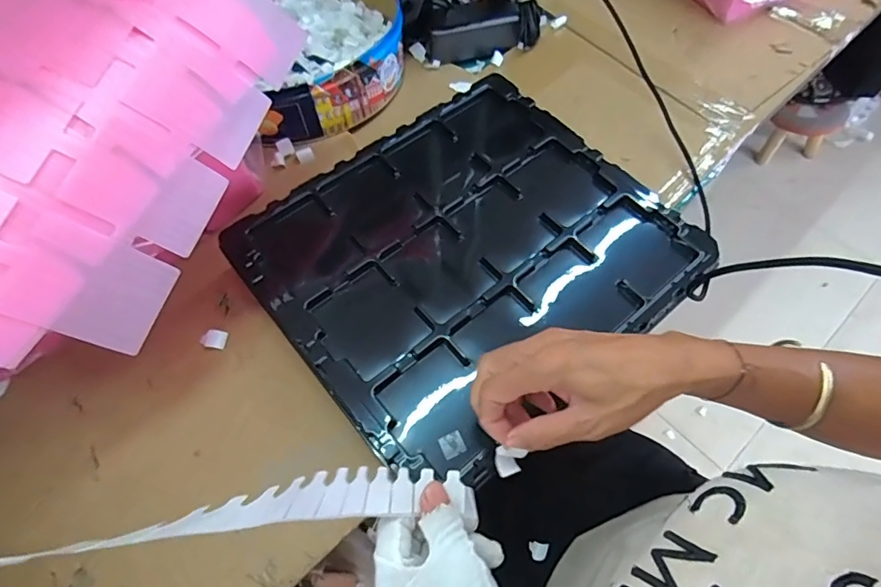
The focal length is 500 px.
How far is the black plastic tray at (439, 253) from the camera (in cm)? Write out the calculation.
Edges: (352, 424), (633, 176)
Actual size ≈ 37.6 cm
Apparent size = √((633 - 352)² + (424 - 176)²) = 375 px
Distance = focal length · actual size / apparent size = 500 · 37.6 / 375 = 50.1 cm
